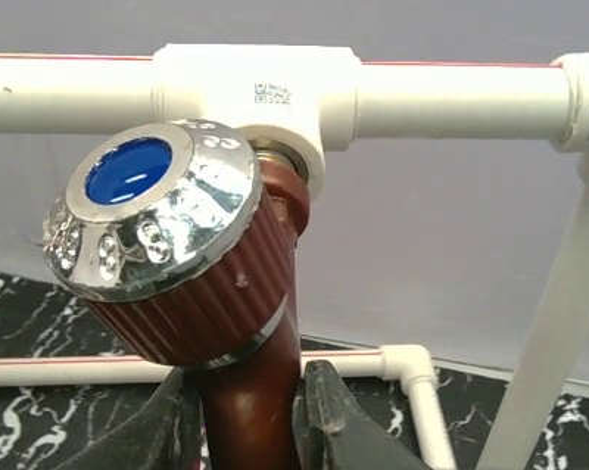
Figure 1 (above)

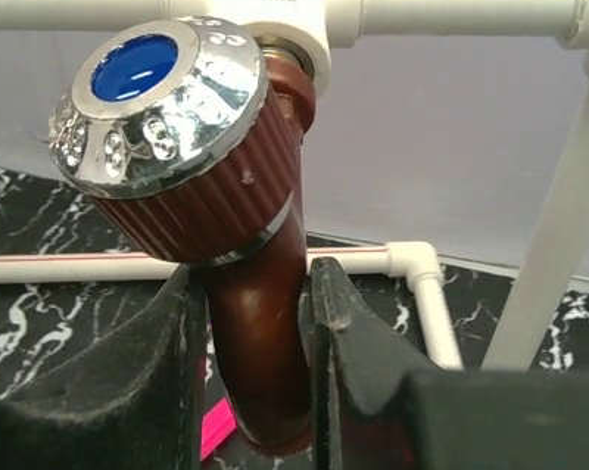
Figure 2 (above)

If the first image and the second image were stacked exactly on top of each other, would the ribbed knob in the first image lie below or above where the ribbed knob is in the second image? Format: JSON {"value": "below"}
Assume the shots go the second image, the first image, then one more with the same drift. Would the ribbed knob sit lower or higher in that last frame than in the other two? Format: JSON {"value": "lower"}
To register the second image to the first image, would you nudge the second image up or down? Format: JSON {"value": "down"}
